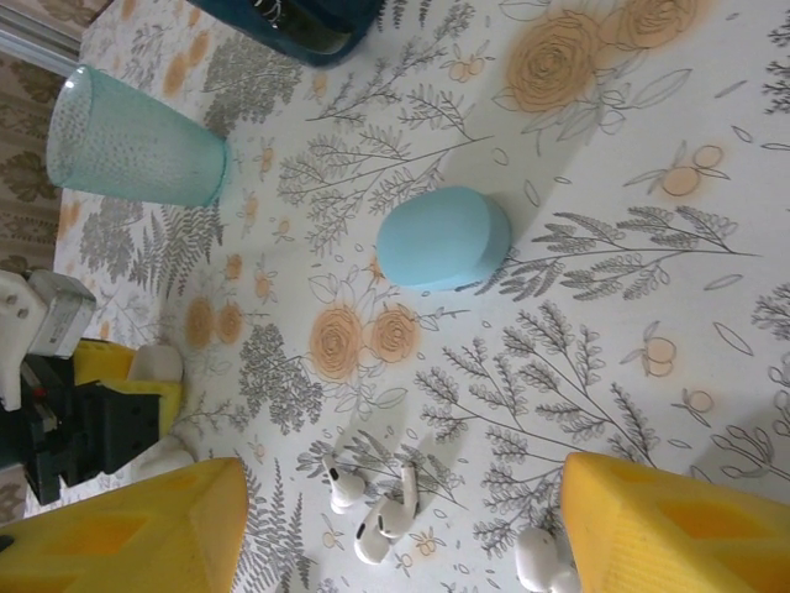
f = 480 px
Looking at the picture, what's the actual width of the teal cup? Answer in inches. 2.7 inches
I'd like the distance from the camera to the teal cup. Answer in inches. 11.3 inches
